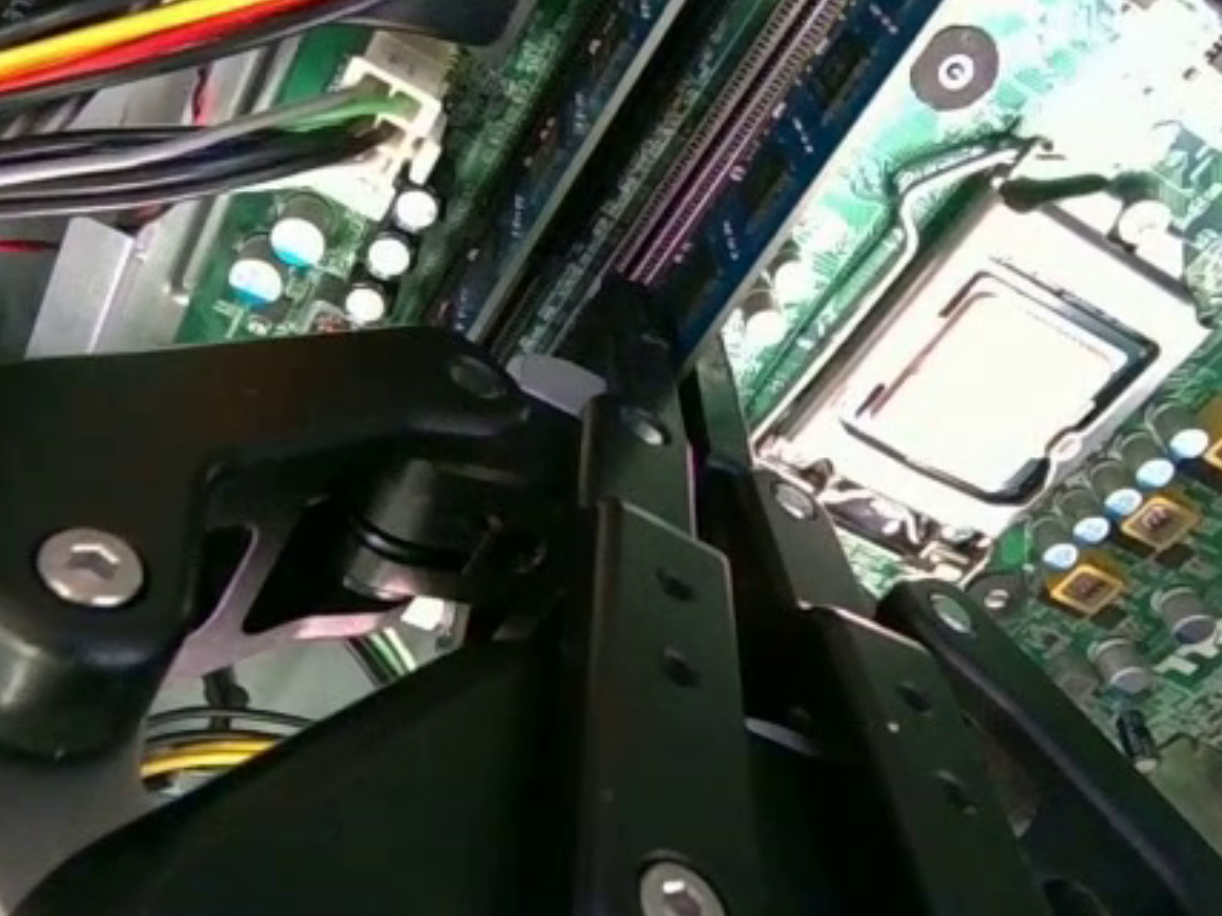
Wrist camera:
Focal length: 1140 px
the processor socket at [1025, 333] observed depth (cm) = 17.6
the processor socket at [1025, 333] grip opening (cm) = 5.5
